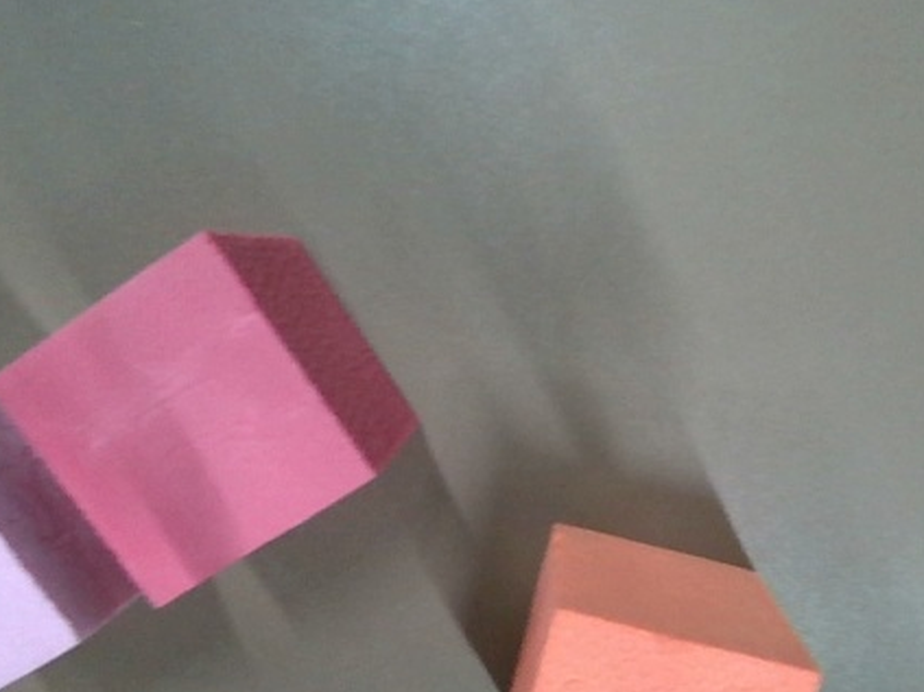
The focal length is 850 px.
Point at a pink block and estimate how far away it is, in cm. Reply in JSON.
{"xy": [217, 400], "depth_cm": 17.5}
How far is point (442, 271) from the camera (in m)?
0.23
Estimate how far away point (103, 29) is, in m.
0.22
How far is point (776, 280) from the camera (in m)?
0.22
